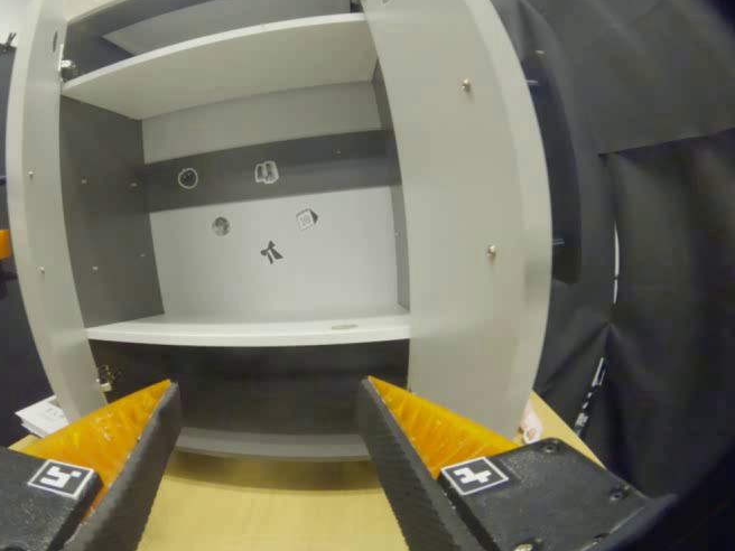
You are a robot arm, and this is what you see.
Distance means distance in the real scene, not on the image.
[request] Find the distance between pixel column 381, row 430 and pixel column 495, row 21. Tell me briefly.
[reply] Approximately 0.192 meters.
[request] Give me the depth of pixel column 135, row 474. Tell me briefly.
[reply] 0.072 meters.
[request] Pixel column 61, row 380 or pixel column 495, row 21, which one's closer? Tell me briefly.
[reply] Pixel column 495, row 21, I think.
